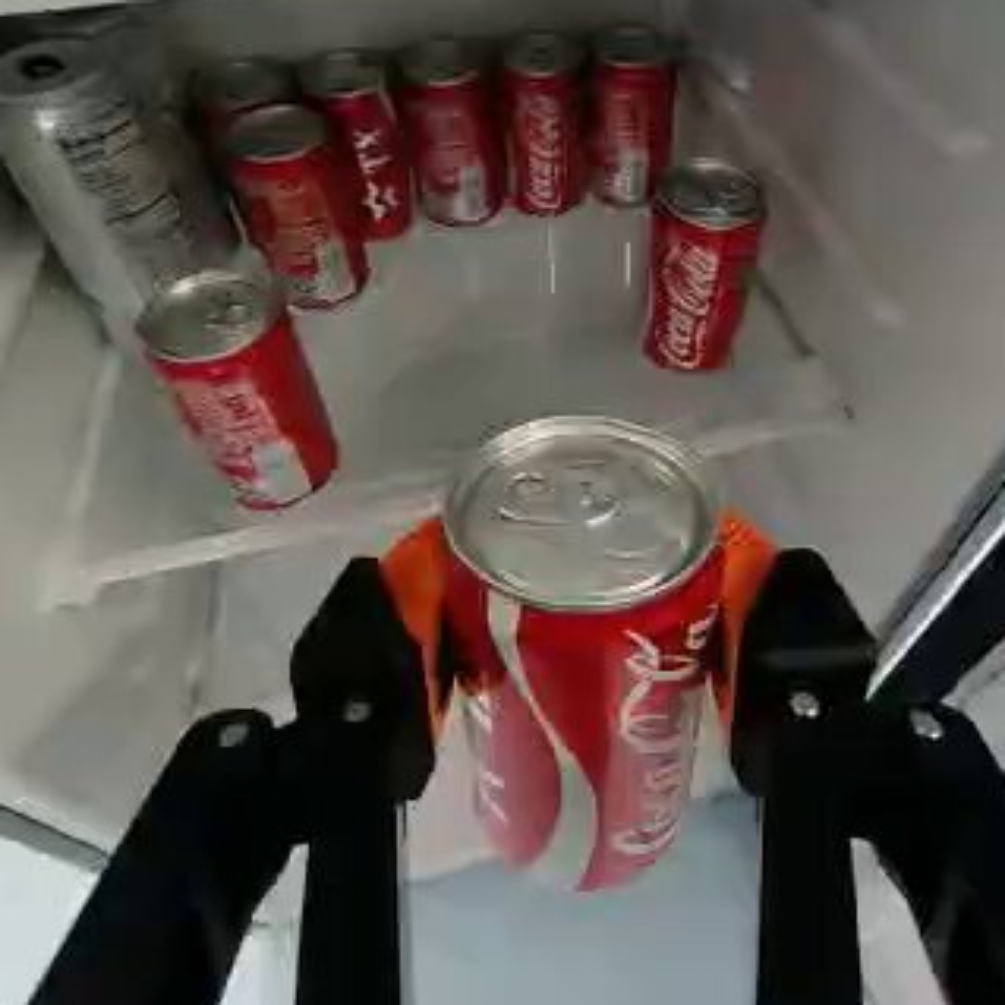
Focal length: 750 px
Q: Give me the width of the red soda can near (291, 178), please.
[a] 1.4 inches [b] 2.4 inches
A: [b] 2.4 inches
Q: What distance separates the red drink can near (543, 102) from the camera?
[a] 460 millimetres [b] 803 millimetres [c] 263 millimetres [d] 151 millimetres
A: [a] 460 millimetres
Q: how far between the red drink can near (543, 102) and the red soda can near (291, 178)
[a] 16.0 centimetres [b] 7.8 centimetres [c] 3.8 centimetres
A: [a] 16.0 centimetres
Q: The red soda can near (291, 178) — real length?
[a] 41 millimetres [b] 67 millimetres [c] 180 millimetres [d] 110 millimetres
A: [d] 110 millimetres
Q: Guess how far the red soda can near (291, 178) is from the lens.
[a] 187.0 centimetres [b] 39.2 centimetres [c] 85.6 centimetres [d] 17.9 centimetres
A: [b] 39.2 centimetres
